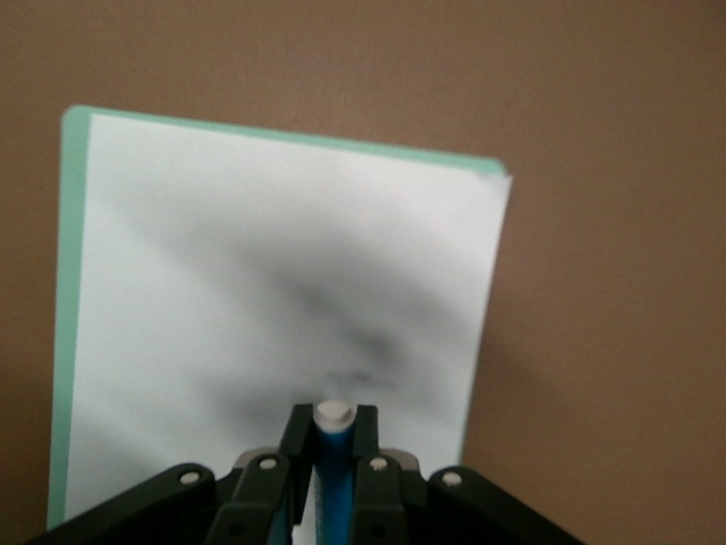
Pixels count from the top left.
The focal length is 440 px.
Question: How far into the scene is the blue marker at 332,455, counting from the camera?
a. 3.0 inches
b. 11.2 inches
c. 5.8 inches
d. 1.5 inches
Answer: c

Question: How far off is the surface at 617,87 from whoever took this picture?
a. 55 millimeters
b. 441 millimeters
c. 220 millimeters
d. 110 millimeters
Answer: c

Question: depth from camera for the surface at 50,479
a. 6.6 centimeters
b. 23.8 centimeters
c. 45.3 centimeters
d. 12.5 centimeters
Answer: b

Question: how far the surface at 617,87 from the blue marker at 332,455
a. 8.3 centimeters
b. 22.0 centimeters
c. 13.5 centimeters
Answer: b

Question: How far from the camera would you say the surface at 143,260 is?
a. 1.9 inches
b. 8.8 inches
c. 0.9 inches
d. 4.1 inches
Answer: b

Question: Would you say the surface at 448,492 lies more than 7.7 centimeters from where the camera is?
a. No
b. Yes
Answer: b

